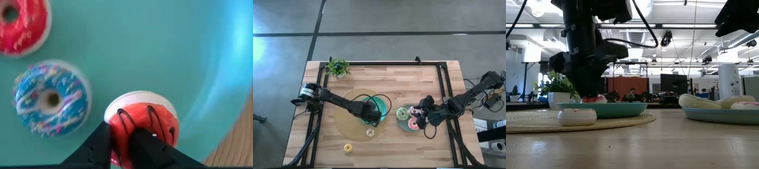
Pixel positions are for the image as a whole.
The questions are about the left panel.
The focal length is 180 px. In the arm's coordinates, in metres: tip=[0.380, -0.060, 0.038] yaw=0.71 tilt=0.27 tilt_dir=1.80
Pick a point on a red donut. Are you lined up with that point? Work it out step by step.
Red donut: pixel (144, 121)
Where the gripper would land: (122, 130)
Offset right in the picture: about 0.008 m
Offset up in the picture: about 0.009 m
Picture right, in the arm's axes = (cos(yaw), sin(yaw)) = (cos(0.71), sin(0.71)) = (0.758, 0.652)
Picture up, in the arm's axes = (-sin(yaw), cos(yaw)) = (-0.652, 0.758)
Move = offset right * picture right + offset up * picture up = 0.008 * (0.758, 0.652) + 0.009 * (-0.652, 0.758) = (0.000, 0.012) m
New position = tip + move = (0.380, -0.060) + (0.000, 0.012) = (0.380, -0.048) m
Length of the move = sqrt(0.000^2 + 0.012^2) = 0.012 m
Lined up (within 0.02 m)? 0.012 < 0.02, so yes
